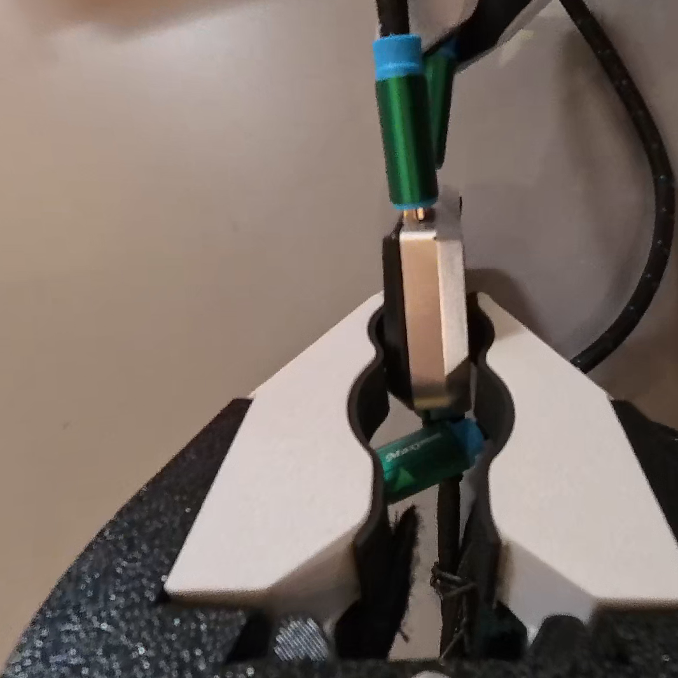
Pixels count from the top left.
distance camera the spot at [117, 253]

Roughly 23.8 cm.

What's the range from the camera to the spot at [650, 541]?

Roughly 6.3 cm.

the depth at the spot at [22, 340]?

Roughly 24.6 cm.

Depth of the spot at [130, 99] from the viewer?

Roughly 24.5 cm.

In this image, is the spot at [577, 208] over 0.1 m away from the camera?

Yes.

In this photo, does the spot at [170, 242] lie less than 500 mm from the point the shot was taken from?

Yes.

